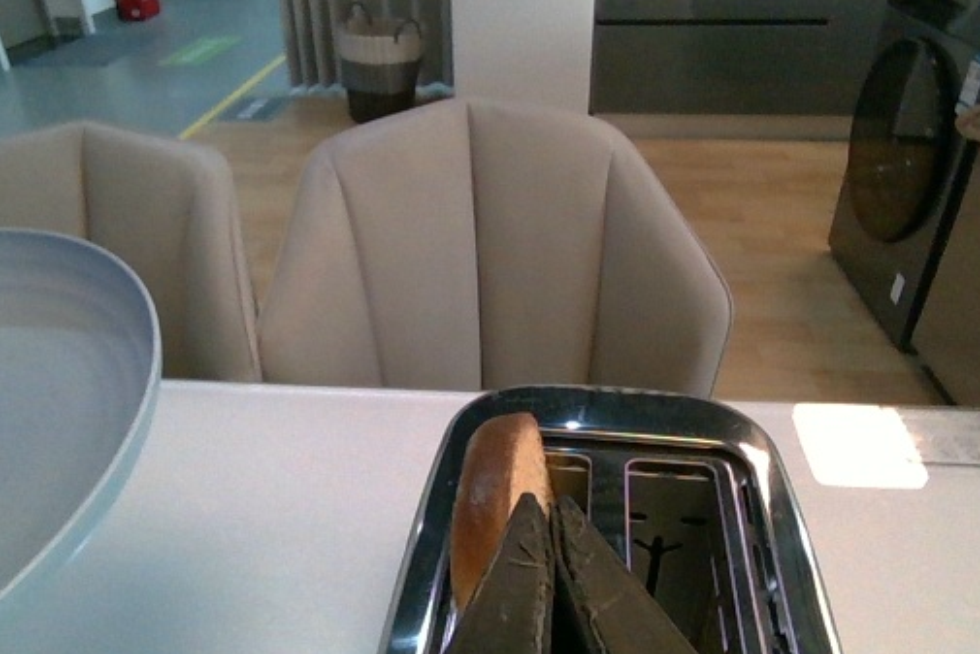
- vertical aim offset for the chrome toaster at (x=794, y=555), gripper frame: down 14 centimeters
- side offset from the jaws to the chrome toaster at (x=794, y=555): right 11 centimeters
- the chrome toaster at (x=794, y=555) along-axis offset from fingertips: 14 centimeters
